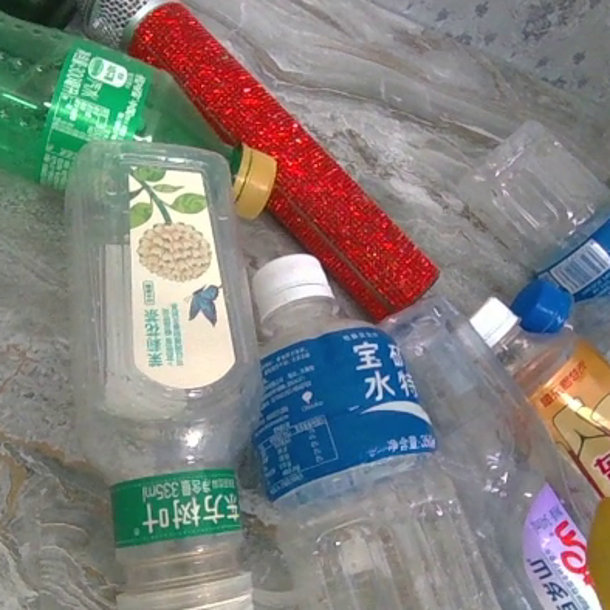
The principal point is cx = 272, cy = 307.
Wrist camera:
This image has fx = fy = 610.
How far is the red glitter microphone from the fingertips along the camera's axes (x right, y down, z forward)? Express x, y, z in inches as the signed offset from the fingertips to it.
(-2.7, -6.9, 7.5)

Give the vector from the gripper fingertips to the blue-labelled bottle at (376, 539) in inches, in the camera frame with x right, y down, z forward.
(1.2, 1.4, 3.7)

